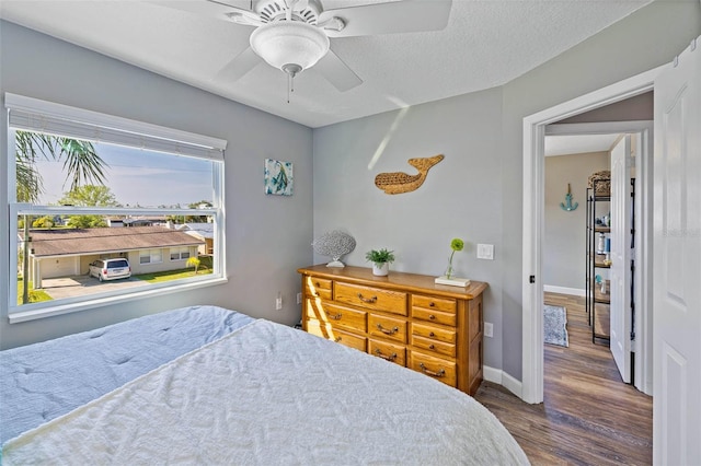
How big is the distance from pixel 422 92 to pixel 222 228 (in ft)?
6.79

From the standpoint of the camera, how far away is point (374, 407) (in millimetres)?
1004

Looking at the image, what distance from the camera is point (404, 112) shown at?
2928 millimetres

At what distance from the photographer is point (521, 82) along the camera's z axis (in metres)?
2.25

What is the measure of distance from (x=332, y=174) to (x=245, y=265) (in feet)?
4.51

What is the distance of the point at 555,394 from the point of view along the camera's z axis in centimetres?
236

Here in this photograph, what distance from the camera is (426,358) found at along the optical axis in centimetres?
233

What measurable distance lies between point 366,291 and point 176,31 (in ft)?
7.14

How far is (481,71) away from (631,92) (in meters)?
0.90

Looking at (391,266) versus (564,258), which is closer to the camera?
(391,266)

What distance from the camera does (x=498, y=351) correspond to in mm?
2506

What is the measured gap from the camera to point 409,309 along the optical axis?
2.42 metres

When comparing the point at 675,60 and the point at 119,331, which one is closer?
the point at 675,60

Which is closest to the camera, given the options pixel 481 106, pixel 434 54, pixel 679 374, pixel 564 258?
pixel 679 374

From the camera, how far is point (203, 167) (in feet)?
8.61

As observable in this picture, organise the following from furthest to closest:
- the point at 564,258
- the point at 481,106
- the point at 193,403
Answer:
the point at 564,258 > the point at 481,106 > the point at 193,403

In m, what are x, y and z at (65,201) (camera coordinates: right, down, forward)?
(-1.79, -0.20, 1.92)

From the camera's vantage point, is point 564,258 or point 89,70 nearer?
point 89,70

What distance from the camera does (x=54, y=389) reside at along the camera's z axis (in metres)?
1.13

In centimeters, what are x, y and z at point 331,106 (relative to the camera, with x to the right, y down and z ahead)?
(-18, -119, 287)

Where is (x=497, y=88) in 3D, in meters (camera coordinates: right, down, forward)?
(1.18, -1.16, 2.44)

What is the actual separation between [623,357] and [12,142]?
4.52m

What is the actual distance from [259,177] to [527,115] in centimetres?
233
